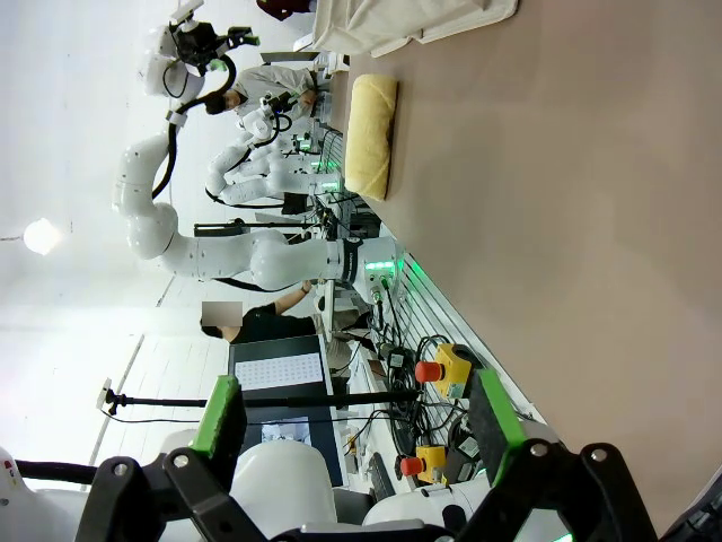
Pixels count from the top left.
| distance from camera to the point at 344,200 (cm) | 216.9 |
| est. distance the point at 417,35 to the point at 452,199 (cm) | 27.3 |
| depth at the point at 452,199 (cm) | 47.1 |
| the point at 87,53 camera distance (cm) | 412.4 |
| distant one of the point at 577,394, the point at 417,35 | point at 417,35 |
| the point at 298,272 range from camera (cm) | 105.9 |
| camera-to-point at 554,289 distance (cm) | 29.1 |
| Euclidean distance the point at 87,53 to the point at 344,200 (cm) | 496.8 |
